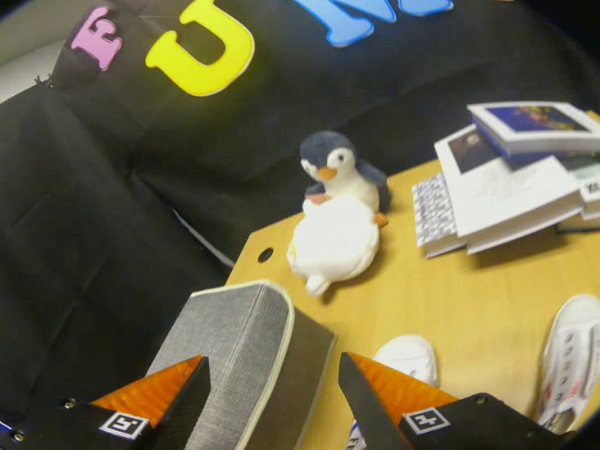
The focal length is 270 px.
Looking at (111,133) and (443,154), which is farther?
(111,133)

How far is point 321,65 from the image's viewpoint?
51.5 centimetres

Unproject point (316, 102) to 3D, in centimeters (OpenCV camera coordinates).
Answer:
(4.7, -34.5, 59.4)

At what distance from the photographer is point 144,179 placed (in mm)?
1005

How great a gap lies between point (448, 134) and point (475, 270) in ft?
1.327

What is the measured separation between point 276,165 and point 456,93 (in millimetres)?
546

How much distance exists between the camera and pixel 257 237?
86.8cm

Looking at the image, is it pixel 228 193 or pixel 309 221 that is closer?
pixel 309 221

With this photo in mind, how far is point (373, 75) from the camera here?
0.497 meters

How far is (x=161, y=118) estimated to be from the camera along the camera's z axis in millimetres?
747

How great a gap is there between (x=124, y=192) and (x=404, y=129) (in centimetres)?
106.1

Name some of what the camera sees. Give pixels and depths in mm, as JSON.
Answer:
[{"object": "plush penguin", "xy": [329, 152], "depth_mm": 450}, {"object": "wooden table", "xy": [481, 299], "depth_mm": 273}]

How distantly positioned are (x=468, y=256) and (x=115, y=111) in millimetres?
1160

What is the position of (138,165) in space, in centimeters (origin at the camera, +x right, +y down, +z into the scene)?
(-65.4, -30.4, 94.9)

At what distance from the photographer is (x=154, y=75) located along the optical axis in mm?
619

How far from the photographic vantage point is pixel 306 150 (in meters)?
0.476

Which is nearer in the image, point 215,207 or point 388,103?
point 388,103

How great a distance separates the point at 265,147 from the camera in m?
0.745
